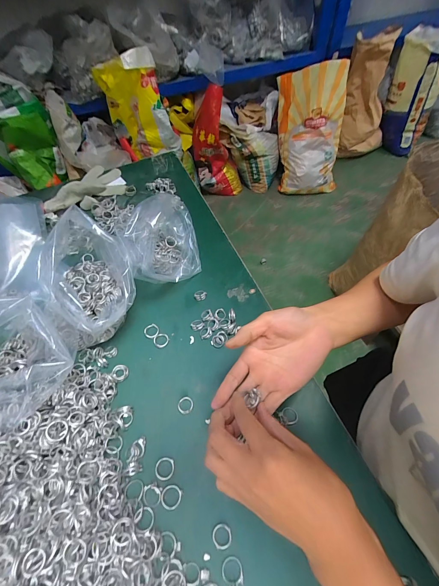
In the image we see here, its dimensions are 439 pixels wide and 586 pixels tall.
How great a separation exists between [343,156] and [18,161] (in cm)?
198.6

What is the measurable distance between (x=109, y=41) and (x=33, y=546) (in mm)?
1756

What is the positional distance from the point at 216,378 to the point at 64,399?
0.193 m

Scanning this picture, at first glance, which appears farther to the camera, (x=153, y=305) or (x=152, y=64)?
(x=152, y=64)

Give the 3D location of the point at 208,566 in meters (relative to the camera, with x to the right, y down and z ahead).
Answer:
(-0.011, 0.273, 0.272)

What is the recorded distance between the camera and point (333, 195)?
1752mm

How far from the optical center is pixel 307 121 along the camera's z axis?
1533mm

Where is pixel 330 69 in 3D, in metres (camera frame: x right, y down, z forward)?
(0.579, -1.161, 1.412)

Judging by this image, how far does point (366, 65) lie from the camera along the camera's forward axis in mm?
1476

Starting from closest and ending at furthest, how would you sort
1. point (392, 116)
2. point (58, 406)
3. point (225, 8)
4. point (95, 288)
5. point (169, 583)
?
1. point (169, 583)
2. point (58, 406)
3. point (95, 288)
4. point (225, 8)
5. point (392, 116)

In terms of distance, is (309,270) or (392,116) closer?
(309,270)

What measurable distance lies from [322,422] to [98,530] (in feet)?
0.917

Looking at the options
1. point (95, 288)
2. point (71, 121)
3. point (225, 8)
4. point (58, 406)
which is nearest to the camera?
point (58, 406)

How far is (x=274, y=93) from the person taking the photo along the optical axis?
1808mm

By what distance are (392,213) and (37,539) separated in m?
1.025

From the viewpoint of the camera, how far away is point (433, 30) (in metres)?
1.464

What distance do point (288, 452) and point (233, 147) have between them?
1792 millimetres

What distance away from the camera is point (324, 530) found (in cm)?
18.8

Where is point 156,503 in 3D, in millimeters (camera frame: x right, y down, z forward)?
(-70, 233, 301)

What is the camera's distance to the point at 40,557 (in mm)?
263

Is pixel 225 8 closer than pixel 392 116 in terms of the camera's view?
Yes

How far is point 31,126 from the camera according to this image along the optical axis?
1.164 meters

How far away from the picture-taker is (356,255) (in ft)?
3.256
